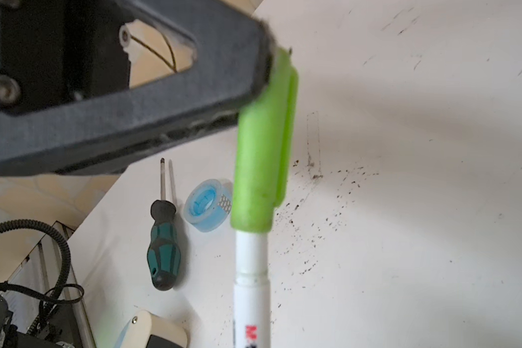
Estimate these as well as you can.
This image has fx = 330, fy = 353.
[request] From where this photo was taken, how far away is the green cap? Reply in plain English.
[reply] The depth of the green cap is 8.0 cm.
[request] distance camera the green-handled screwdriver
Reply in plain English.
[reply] The green-handled screwdriver has a depth from the camera of 32.3 cm.
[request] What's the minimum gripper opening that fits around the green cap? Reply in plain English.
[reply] The width across the green cap works out to 1.4 cm.
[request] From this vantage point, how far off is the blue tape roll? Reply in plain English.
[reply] The depth of the blue tape roll is 36.4 cm.
